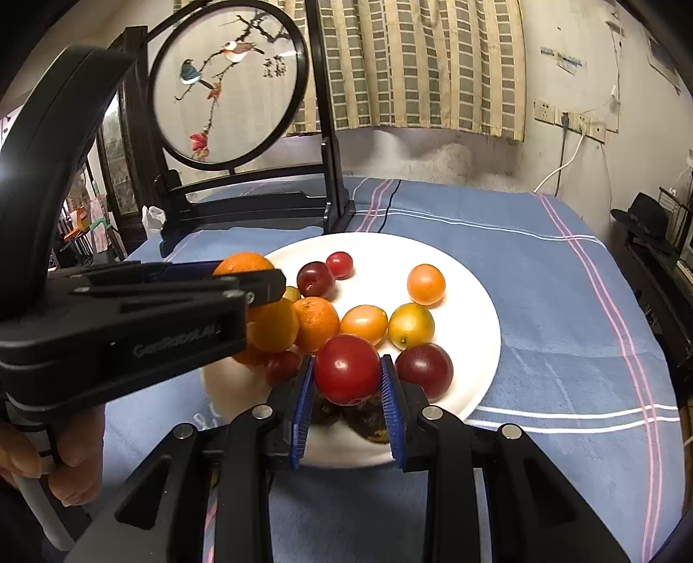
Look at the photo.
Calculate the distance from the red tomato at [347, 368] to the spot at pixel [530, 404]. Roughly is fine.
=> 17 cm.
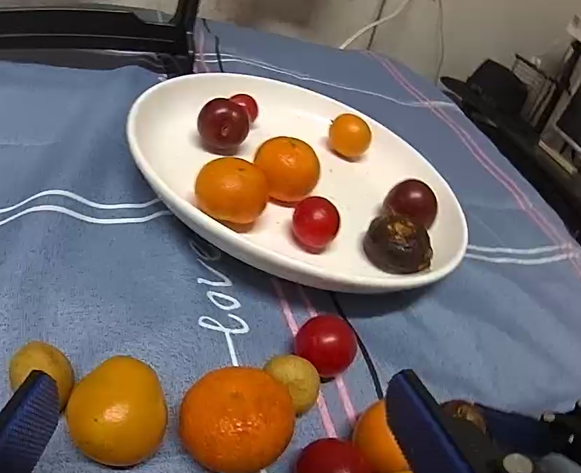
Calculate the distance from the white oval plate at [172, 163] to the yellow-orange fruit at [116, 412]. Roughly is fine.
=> 19 cm.
